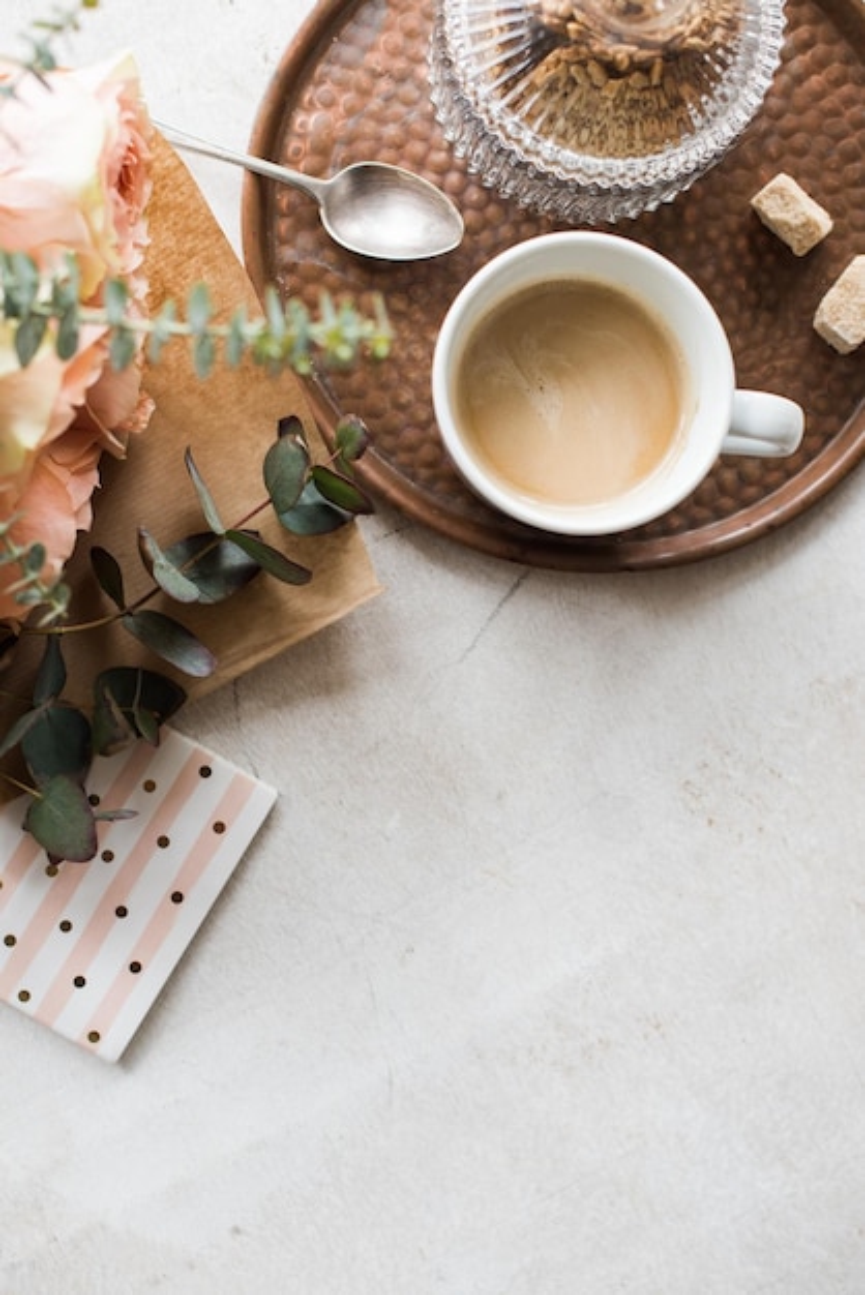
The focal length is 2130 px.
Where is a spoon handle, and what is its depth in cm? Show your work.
Pixel: (243, 160)
Edges: (154, 125), (323, 191)
Size in pixels = √((323 - 154)² + (191 - 125)²) = 181 px
Actual size ≈ 5.5 cm
Depth = focal length · actual size / size in pixels = 2130 · 5.5 / 181 = 64.7 cm
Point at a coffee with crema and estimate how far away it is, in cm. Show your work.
Pixel: (572, 392)
Edges: (458, 365), (683, 418)
Size in pixels = √((683 - 458)² + (418 - 365)²) = 231 px
Actual size ≈ 7.2 cm
Depth = focal length · actual size / size in pixels = 2130 · 7.2 / 231 = 66.4 cm
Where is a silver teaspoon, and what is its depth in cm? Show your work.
Pixel: (361, 201)
Edges: (154, 123), (460, 238)
Size in pixels = √((460 - 154)² + (238 - 123)²) = 327 px
Actual size ≈ 10.0 cm
Depth = focal length · actual size / size in pixels = 2130 · 10.0 / 327 = 65.1 cm
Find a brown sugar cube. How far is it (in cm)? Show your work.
Pixel: (791, 214)
Edges: (764, 185), (818, 241)
Size in pixels = √((818 - 764)² + (241 - 185)²) = 78 px
Actual size ≈ 2.4 cm
Depth = focal length · actual size / size in pixels = 2130 · 2.4 / 78 = 65.5 cm
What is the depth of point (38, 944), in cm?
67.2
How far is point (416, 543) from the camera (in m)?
0.684
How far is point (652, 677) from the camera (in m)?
0.697
